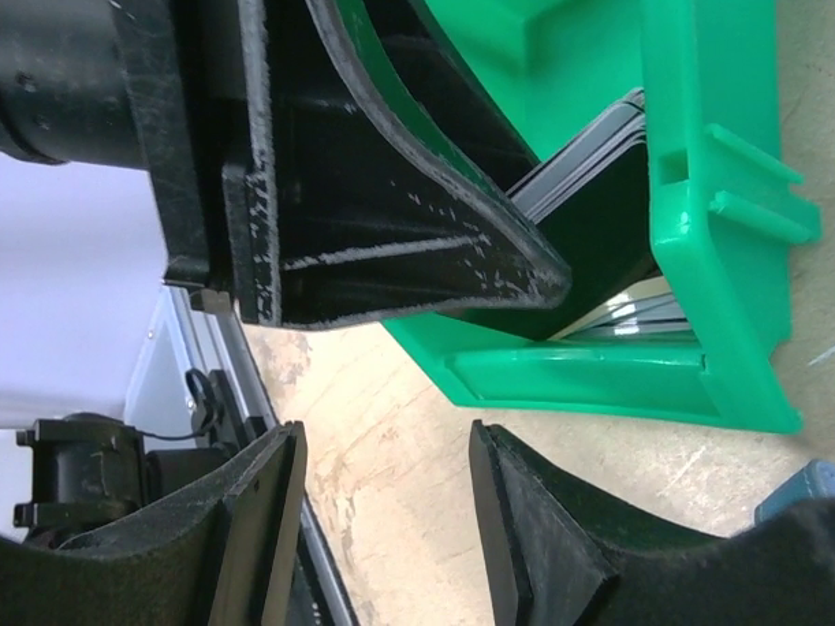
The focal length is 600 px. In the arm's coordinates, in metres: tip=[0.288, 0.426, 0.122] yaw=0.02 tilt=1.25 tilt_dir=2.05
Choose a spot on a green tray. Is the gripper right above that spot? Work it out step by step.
Green tray: at (567, 37)
Where the gripper would land: (572, 413)
Error right in the image ~ -0.011 m
Error up in the image ~ 0.155 m
Image right, in the arm's axes = (cos(yaw), sin(yaw)) = (cos(0.02), sin(0.02)) = (1.000, 0.020)
Image up, in the arm's axes = (-sin(yaw), cos(yaw)) = (-0.020, 1.000)
Move = error right * image right + error up * image up = -0.011 * (1.000, 0.020) + 0.155 * (-0.020, 1.000) = (-0.014, 0.155) m
Target = tip + move = (0.288, 0.426) + (-0.014, 0.155) = (0.274, 0.581) m
Length of the move = sqrt((-0.014)**2 + 0.155**2) = 0.156 m
Lined up (within 0.02 m)? 0.156 >= 0.02, so no
